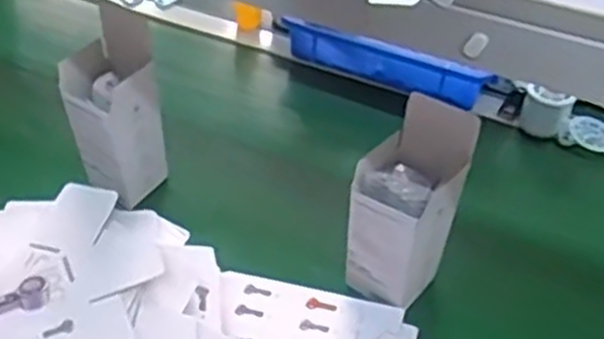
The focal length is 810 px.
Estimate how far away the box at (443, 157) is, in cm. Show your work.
Endpoints: (435, 98), (372, 298)
Real size: about 20.5 cm
Size in pixels = sqrt((435 - 372)^2 + (298 - 98)^2) = 210 px
Distance from the camera = focal length * real size / size in pixels = 810 * 20.5 / 210 = 79.1 cm
